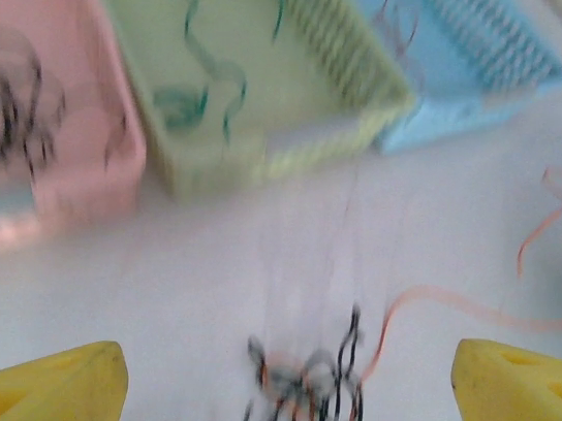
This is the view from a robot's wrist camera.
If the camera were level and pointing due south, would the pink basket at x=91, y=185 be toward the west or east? east
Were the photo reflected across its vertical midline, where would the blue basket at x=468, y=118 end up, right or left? left
